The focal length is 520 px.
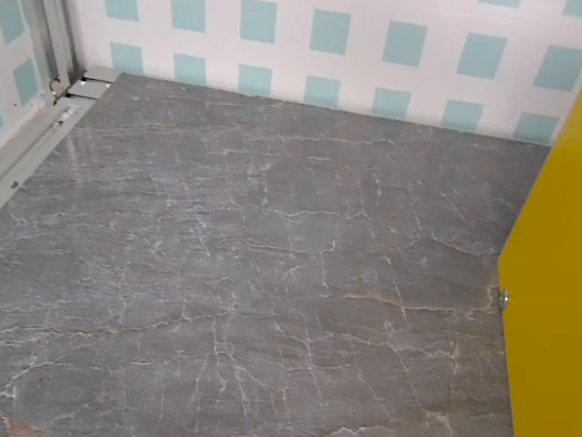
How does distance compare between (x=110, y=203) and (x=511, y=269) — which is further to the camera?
(x=110, y=203)

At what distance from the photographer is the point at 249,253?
0.297 metres

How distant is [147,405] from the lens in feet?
0.716

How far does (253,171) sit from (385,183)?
0.292 ft

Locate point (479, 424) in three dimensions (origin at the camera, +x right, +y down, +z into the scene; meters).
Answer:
(0.084, 0.087, 0.230)

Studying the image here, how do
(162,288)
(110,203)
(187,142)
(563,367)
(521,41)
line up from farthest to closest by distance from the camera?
(521,41) → (187,142) → (110,203) → (162,288) → (563,367)

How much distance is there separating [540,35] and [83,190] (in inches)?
13.64

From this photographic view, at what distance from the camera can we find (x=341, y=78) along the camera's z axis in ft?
1.516

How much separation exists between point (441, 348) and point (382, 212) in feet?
0.334

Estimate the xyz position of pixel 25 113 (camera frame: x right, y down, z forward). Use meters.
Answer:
(-0.235, -0.084, 0.459)

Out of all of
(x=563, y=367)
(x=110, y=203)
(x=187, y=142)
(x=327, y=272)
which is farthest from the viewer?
(x=187, y=142)

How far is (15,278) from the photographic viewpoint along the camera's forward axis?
0.871 ft

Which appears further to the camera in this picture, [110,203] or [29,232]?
[110,203]

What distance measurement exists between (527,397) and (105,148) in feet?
0.959

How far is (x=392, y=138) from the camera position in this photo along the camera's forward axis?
402 millimetres

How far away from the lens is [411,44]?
0.438 meters

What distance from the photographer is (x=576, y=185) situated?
231 millimetres

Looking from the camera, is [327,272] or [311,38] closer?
[327,272]

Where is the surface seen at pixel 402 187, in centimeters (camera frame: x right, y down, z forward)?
(7.4, -1.8, 36.0)

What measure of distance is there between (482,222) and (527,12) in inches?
6.60

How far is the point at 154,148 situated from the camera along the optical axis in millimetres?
366

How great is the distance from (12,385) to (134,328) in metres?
0.059

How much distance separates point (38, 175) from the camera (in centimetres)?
33.4
